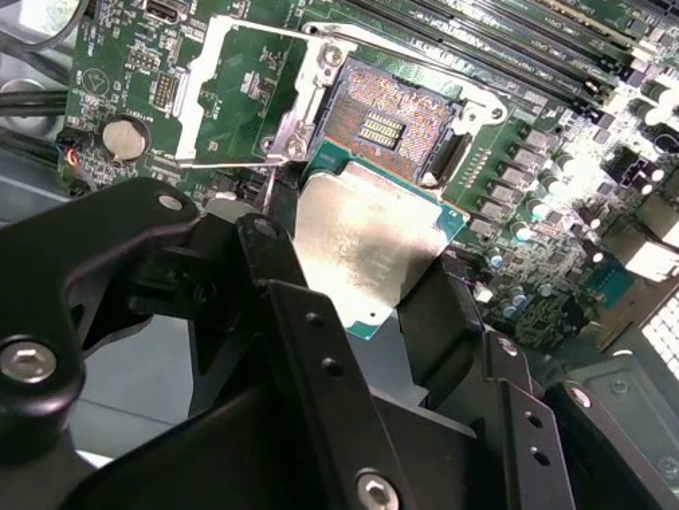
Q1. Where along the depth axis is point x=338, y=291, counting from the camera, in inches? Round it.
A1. The camera is 6 inches from point x=338, y=291.

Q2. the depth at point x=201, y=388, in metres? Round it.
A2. That's 0.11 metres.

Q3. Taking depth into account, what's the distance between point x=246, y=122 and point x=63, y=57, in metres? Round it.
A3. Approximately 0.09 metres.

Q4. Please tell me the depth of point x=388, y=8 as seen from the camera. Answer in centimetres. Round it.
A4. Somewhere near 23 centimetres.

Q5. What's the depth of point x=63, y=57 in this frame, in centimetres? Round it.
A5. Roughly 25 centimetres from the viewpoint.

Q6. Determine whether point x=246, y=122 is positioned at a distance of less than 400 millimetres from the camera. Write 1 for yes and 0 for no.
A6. 1

